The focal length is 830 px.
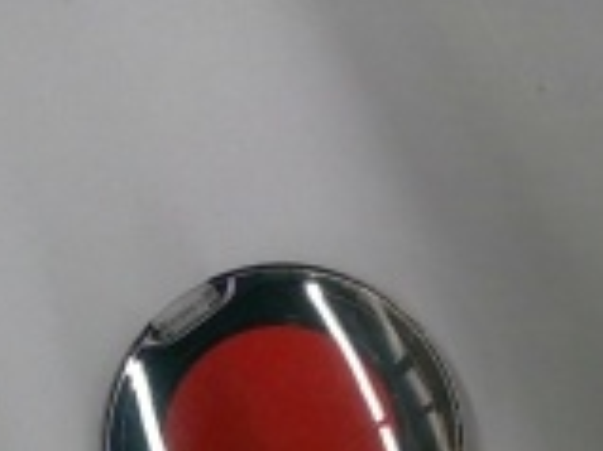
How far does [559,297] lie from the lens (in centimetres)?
15.8

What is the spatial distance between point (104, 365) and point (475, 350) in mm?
69

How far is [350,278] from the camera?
6.01 inches

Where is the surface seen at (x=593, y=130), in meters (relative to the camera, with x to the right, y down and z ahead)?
(0.061, -0.020, 0.172)

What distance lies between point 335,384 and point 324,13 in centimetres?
8.3

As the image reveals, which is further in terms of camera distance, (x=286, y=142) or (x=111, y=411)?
(x=286, y=142)

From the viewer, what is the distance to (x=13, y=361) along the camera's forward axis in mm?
150

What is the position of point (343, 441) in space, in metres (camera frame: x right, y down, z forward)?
(0.007, 0.037, 0.140)

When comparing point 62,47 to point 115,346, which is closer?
point 115,346

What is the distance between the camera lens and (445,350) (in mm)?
153

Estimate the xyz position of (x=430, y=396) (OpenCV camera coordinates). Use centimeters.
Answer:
(2.3, 3.0, 14.5)

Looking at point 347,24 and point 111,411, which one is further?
point 347,24

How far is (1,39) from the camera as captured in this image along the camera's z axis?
0.176 m

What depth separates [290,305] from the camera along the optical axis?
0.149m

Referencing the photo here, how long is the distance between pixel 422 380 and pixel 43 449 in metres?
0.068

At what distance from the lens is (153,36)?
0.178 m

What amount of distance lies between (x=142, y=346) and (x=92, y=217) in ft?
0.100

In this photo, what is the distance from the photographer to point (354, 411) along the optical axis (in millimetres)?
143

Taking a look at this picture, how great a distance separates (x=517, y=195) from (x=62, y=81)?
0.317 feet

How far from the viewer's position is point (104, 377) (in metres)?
0.150
